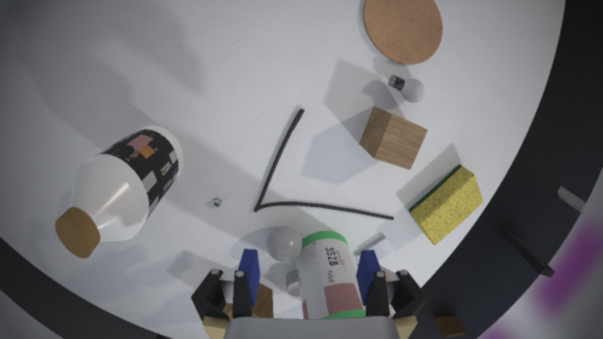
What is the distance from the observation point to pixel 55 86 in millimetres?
166

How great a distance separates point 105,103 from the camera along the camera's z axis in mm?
189

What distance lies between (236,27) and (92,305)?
8.664ft

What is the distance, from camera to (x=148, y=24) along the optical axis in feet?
0.547

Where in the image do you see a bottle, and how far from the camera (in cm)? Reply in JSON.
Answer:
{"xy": [328, 278], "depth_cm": 21.1}

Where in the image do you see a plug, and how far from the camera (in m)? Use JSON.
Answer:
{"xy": [380, 248], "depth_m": 0.291}

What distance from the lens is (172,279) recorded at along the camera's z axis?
0.954ft

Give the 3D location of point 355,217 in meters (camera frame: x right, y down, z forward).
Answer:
(0.063, 0.056, 0.275)

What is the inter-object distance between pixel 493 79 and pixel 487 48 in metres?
0.040

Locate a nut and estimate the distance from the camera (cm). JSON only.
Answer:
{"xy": [215, 204], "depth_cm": 24.6}

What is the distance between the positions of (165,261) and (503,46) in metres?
0.528

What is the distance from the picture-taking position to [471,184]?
240 mm

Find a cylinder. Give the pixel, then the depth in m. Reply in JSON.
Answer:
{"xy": [292, 283], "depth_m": 0.280}

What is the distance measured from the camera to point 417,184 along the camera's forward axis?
0.267 m

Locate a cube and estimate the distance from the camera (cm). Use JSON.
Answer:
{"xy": [392, 138], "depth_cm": 19.6}

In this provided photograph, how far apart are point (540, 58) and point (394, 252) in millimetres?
382

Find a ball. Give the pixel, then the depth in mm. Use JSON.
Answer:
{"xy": [284, 243], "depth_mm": 236}

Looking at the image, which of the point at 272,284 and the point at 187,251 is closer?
the point at 187,251

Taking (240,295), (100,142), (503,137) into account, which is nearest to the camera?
(240,295)

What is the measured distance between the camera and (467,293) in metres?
1.819

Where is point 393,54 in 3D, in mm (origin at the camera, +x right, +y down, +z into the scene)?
(87, -109, 201)

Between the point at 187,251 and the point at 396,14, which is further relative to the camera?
the point at 187,251

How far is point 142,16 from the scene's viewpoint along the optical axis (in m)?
0.162
